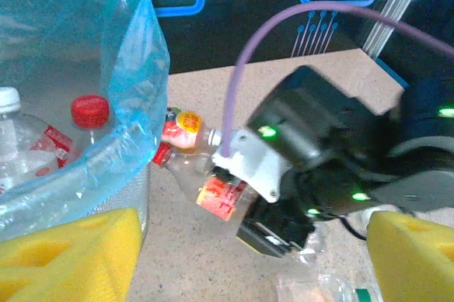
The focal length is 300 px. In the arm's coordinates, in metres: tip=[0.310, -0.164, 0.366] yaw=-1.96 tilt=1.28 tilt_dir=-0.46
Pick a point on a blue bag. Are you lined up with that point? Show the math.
Blue bag: pixel (144, 38)
Where the gripper would land if lowered vertically: below the image
Error right in the image ≈ -0.082 m
Error up in the image ≈ 0.181 m
Image right, in the arm's axes = (cos(yaw), sin(yaw)) = (cos(-1.96), sin(-1.96)) = (-0.379, -0.925)
Image up, in the arm's axes = (-sin(yaw), cos(yaw)) = (0.925, -0.379)
Move = error right × image right + error up × image up = -0.082 × (-0.379, -0.925) + 0.181 × (0.925, -0.379) = (0.199, 0.007) m
Goal = tip + move = (0.310, -0.164) + (0.199, 0.007) = (0.509, -0.157) m
Length of the move = √(0.199² + 0.007²) = 0.199 m
Lined up (within 0.02 m)? 0.199 ≥ 0.02, so no
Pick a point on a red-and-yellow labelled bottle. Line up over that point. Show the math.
Red-and-yellow labelled bottle: pixel (181, 130)
Where the gripper would land if lowered vertically: below the image
Error right in the image ≈ -0.058 m
Error up in the image ≈ 0.294 m
Image right, in the arm's axes = (cos(yaw), sin(yaw)) = (cos(-1.96), sin(-1.96)) = (-0.379, -0.925)
Image up, in the arm's axes = (-sin(yaw), cos(yaw)) = (0.925, -0.379)
Move = error right × image right + error up × image up = -0.058 × (-0.379, -0.925) + 0.294 × (0.925, -0.379) = (0.294, -0.058) m
Goal = tip + move = (0.310, -0.164) + (0.294, -0.058) = (0.604, -0.222) m
Length of the move = √(0.294² + (-0.058)²) = 0.300 m
Lined up before the move (within 0.02 m)? 0.300 ≥ 0.02, so no
